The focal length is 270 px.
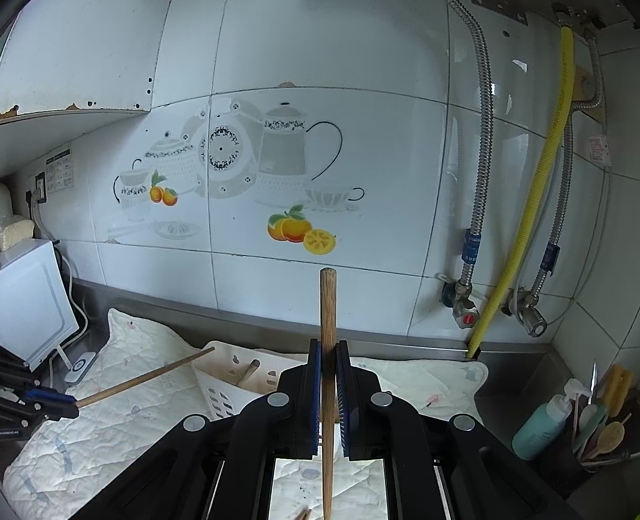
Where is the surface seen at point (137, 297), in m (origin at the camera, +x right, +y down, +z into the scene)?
(-0.381, 0.070, 0.465)

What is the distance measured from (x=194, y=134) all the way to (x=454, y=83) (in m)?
0.378

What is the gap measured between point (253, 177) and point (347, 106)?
0.533 ft

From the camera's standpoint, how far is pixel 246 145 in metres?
0.346

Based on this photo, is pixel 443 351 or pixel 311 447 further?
pixel 443 351

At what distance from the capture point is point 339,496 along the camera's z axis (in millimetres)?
248

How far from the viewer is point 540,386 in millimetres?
347

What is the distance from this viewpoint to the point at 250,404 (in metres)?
0.072

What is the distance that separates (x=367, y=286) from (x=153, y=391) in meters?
0.420

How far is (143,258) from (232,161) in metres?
0.269

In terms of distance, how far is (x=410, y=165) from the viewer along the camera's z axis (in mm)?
325

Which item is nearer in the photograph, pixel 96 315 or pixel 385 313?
pixel 385 313

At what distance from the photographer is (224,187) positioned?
37.3 centimetres

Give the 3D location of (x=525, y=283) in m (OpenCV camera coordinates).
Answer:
(0.328, 0.031, 0.338)

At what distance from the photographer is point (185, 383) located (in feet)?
1.343

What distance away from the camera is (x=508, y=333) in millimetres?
382

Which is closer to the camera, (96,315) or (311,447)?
(311,447)

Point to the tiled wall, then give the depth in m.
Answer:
[326, 114], 0.318 m
